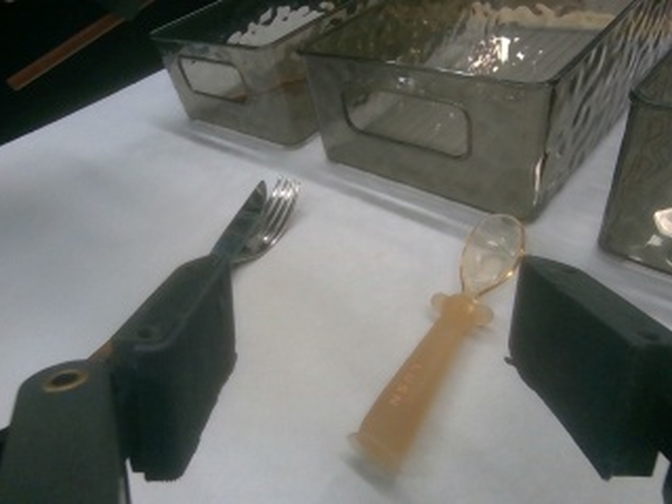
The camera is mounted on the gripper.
In this image, the depth of the spoon at (437, 341) is roughly 0.186 meters.
The camera is separated from point (477, 211) by 0.251 meters.
The distance separating point (622, 129) and the spoon at (437, 341) is roughly 0.198 meters.
Seen from the camera, point (349, 311) lies at a depth of 0.218 meters.
Given point (620, 192) and point (211, 248), the farther one from the lens is point (211, 248).
From the viewpoint of this photo, point (246, 106) is 0.343 meters away.
